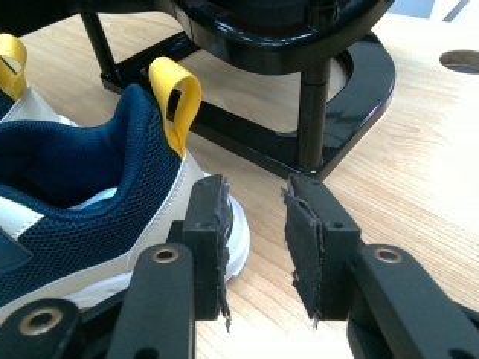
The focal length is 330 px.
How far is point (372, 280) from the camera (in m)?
0.064
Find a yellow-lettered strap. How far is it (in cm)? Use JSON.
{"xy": [167, 72], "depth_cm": 12.9}
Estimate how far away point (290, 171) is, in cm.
22.9
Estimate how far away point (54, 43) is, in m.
0.461
